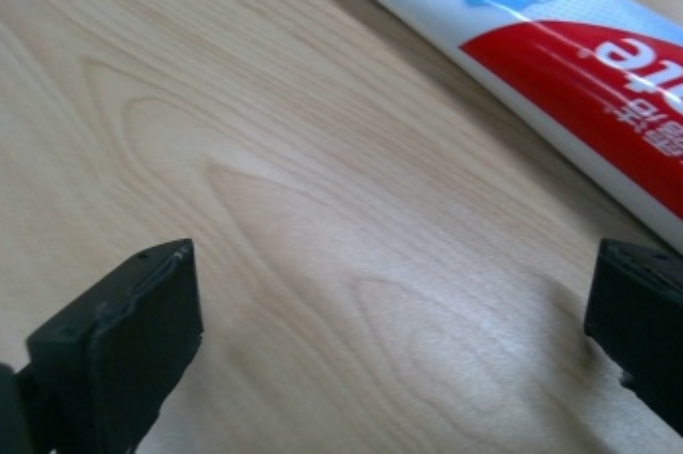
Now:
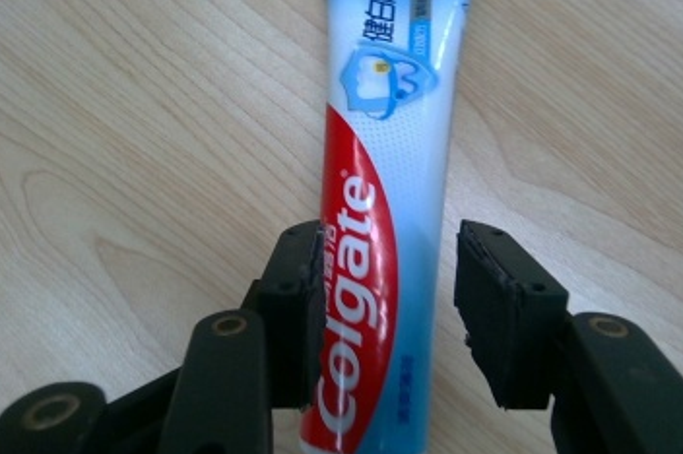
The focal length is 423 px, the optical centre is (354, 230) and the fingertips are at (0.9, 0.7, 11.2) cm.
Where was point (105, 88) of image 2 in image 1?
[231, 23]
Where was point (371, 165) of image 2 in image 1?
[600, 27]
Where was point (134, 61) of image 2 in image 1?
out of view
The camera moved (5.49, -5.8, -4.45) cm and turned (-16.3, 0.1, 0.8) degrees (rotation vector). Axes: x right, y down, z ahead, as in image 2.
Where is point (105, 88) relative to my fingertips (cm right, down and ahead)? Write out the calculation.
In image 1: (231, 23)
Lens distortion: small
With the camera's turn undone = (231, 23) rotated by (16.3, -0.1, -0.8) degrees = (199, -154)
Parallax in y = -154 - 88 = -242 px
Pixels from centre = -154 - 230 = -384 px
Depth = (focal length * move down - pixels from centre * move ahead) / parallax = (423 * (-5.8) - (-384) * (-4.45)) / (-242) = (-2453.4 - 1708.8) / (-242) = -4162.2 / (-242) = 17.2 cm
Right of the camera = (x - centre x) * depth / focal length = (105 - 354) * 17.2 / 423 = -10.1 cm
Down from the camera = (y - centre y) * depth / focal length = (88 - 230) * 17.2 / 423 = -5.8 cm
Offset = (right, down, depth) - fingertips = (-10.1, -5.8, 17.2) - (0.9, 0.7, 11.2) = (-11.0, -6.5, 6.0) cm
Between the fingers? no
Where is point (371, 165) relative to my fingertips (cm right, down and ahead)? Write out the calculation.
In image 1: (600, 27)
Lens distortion: small
With the camera's turn undone = (600, 27) rotated by (16.3, -0.1, -0.8) degrees = (647, -154)
Parallax in y = -154 - 165 = -319 px
Pixels from centre = -154 - 230 = -384 px
Depth = (focal length * move down - pixels from centre * move ahead) / parallax = (423 * (-5.8) - (-384) * (-4.45)) / (-319) = (-2453.4 - 1708.8) / (-319) = -4162.2 / (-319) = 13.0 cm
Right of the camera = (x - centre x) * depth / focal length = (371 - 354) * 13.0 / 423 = 0.5 cm
Down from the camera = (y - centre y) * depth / focal length = (165 - 230) * 13.0 / 423 = -2.0 cm
Offset = (right, down, depth) - fingertips = (0.5, -2.0, 13.0) - (0.9, 0.7, 11.2) = (-0.4, -2.7, 1.8) cm
Between the fingers? no
